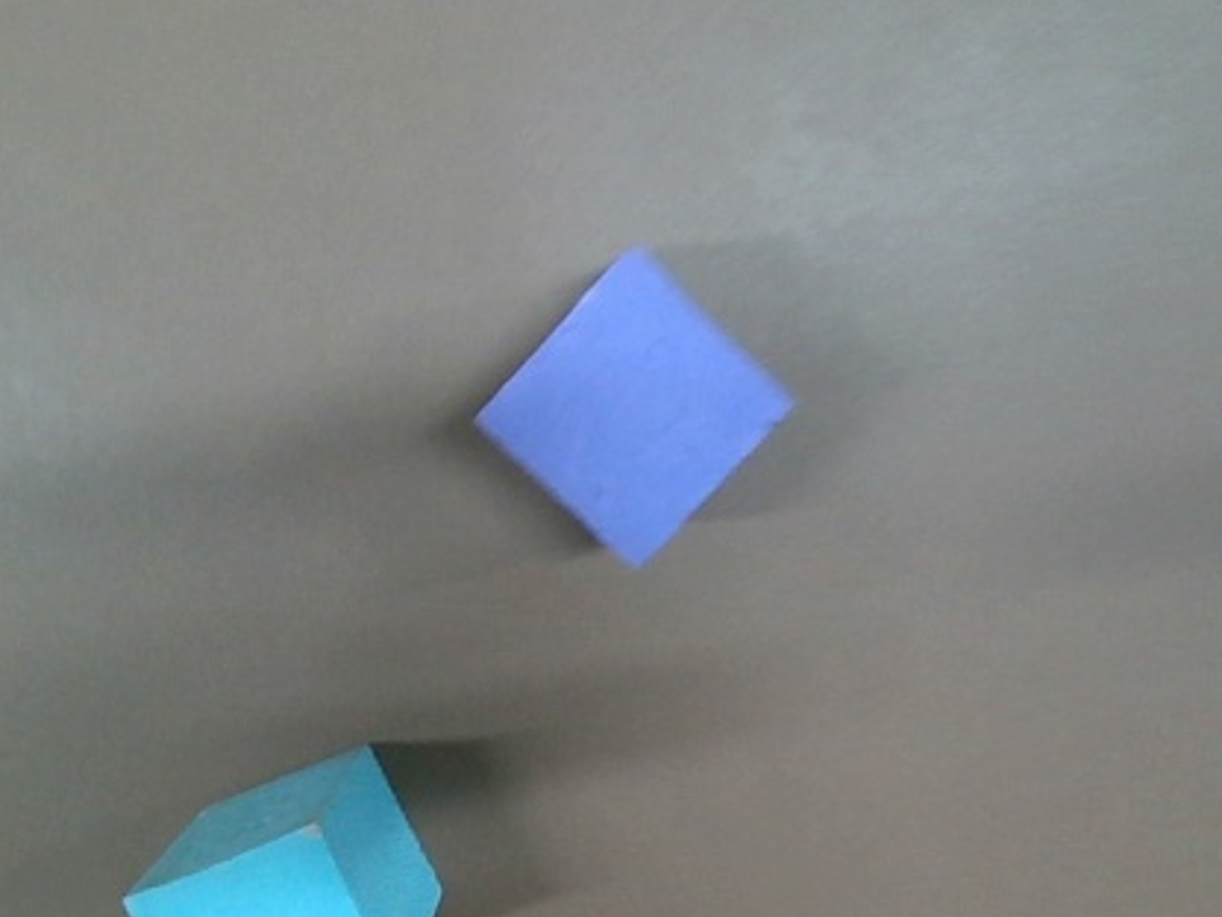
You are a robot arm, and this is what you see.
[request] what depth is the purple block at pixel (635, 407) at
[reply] Roughly 11.5 in.
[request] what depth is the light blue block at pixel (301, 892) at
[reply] Roughly 12.4 in.
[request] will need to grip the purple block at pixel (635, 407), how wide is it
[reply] About 2.3 in, judging by the image.
